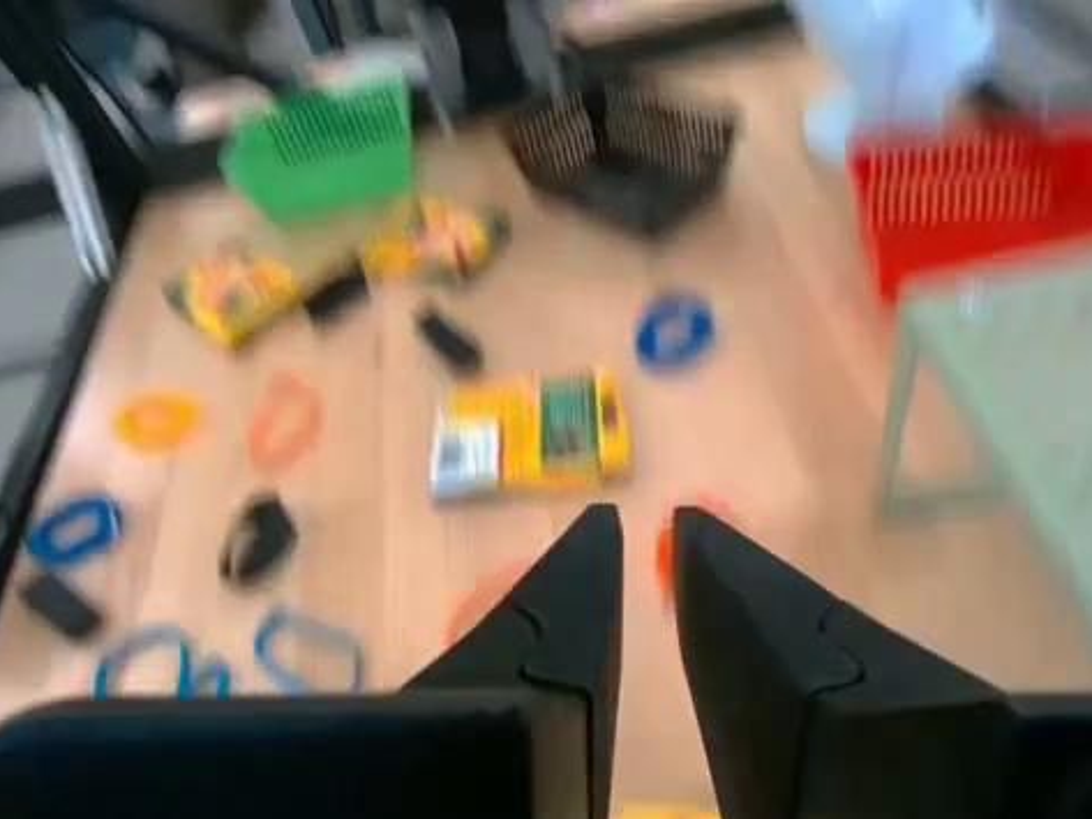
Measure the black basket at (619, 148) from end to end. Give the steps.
True size: about 16.7 cm
Opposite edges: (513, 120), (719, 182)
Size in the image = sqrt((719 - 513)^2 + (182 - 120)^2) = 215 px
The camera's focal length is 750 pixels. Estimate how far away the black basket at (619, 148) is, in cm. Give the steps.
Depth = focal length * true size / size in the image = 750 * 16.7 / 215 = 58.3 cm
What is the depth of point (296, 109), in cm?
66.5
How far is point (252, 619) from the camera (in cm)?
40.0
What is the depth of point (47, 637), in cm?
41.4
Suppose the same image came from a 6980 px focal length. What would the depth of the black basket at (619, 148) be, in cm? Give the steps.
Depth = focal length * true size / size in the image = 6980 * 16.7 / 215 = 542.2 cm
